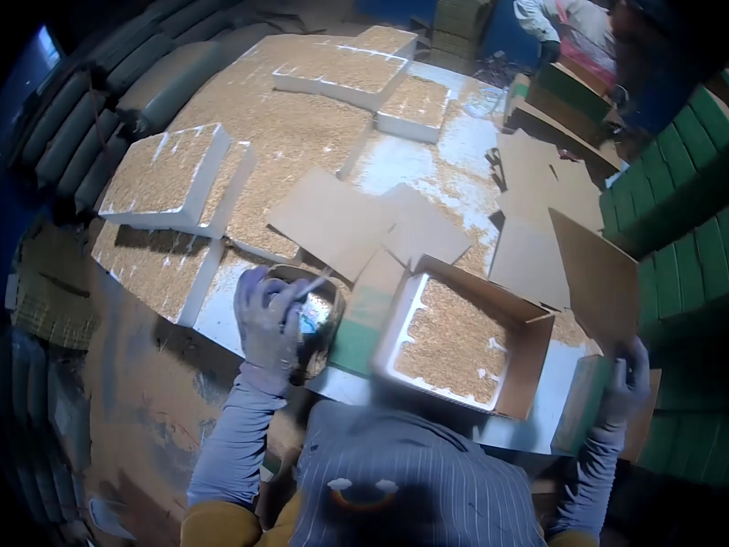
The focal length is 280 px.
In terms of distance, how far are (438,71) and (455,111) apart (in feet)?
0.97

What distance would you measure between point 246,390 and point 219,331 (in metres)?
0.36

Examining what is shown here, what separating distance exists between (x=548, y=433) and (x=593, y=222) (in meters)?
0.66

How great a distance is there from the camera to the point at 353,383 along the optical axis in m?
0.56

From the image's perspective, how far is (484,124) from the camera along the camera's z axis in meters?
0.80

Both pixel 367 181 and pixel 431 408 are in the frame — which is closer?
pixel 431 408

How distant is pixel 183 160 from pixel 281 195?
0.26 metres

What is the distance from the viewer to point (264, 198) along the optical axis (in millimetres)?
624

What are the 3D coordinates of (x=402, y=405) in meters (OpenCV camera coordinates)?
(0.072, 0.259, 0.503)

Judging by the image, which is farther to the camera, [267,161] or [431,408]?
[267,161]

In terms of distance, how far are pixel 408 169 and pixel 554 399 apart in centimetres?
72.8

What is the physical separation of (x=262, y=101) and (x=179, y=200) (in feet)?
1.61

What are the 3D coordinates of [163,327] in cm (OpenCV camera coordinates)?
(-121.2, 31.0, 133.5)

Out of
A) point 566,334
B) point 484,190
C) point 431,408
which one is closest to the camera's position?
point 431,408

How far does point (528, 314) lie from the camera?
19.05 inches

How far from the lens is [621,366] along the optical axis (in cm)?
21.9

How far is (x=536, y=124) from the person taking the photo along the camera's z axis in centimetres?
68.7

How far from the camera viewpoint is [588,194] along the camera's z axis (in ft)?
2.16

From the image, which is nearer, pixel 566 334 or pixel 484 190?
pixel 566 334

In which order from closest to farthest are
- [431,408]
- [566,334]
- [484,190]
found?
[431,408], [566,334], [484,190]

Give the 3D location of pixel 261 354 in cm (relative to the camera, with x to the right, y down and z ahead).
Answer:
(-12.3, 9.4, 30.5)

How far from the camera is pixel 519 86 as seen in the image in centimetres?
69.3

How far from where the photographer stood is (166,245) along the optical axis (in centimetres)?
59.9
